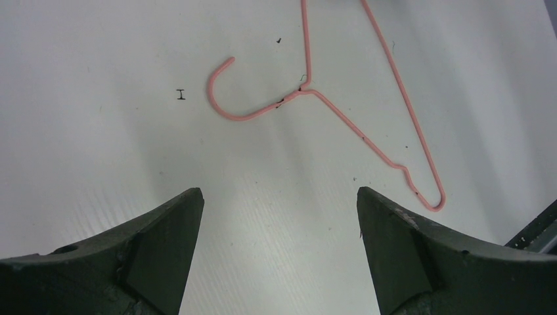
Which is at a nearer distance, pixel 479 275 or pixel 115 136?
pixel 479 275

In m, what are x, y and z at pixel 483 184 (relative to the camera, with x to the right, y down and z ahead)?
(0.274, 0.036, 0.384)

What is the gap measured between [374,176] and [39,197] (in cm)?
30.2

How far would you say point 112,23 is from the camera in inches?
9.19

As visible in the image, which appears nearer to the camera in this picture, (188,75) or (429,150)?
(188,75)

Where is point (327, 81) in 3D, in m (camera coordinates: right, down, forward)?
(0.048, -0.083, 0.306)

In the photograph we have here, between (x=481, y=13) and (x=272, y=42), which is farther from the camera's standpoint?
(x=481, y=13)

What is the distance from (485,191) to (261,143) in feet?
1.062

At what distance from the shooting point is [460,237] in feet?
0.275

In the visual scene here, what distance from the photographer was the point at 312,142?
0.962 feet

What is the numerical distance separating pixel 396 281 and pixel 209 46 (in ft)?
0.803

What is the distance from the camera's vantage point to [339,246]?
0.294 meters

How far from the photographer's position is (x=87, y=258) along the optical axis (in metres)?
0.064

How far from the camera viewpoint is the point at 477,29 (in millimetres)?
410

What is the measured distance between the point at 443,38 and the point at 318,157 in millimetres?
259

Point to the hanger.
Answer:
(354, 128)

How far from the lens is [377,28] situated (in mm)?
337

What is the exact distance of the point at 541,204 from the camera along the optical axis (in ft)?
1.409
